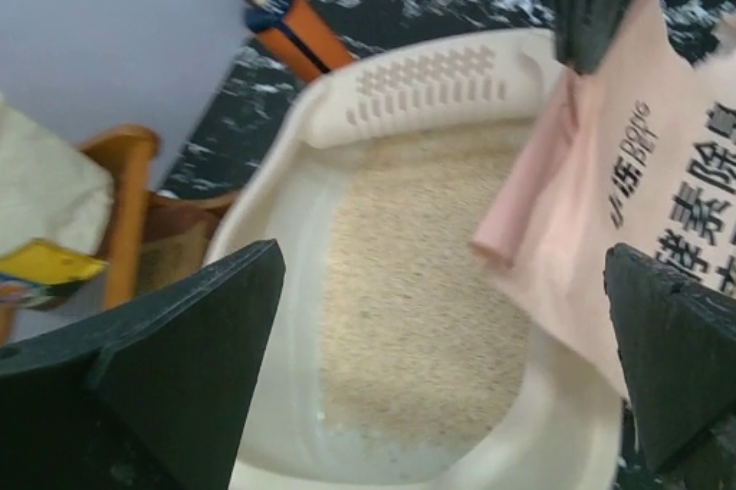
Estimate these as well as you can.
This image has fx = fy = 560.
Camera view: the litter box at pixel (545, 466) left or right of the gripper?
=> Right.
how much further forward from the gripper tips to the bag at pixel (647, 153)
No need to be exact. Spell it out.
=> Eight centimetres.
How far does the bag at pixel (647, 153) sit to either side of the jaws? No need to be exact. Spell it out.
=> Nine centimetres right.
